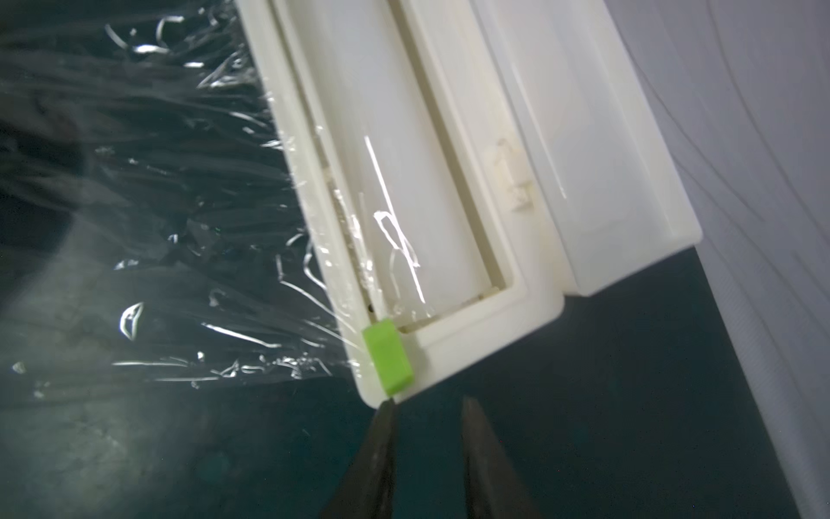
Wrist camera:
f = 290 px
* **lateral gap from the gripper to the plastic wrap at x=162, y=282 (centimeters; use signs: + is left):** 14.3
* **lateral gap from the gripper to the green slider at x=381, y=337 (centimeters; use signs: + is left):** 1.7
* **tool tip to the green slider at x=381, y=337 along axis (centimeters):** 1.8
* **the plastic wrap at x=162, y=282 approach depth from the jaw tips (centimeters):** 7.2
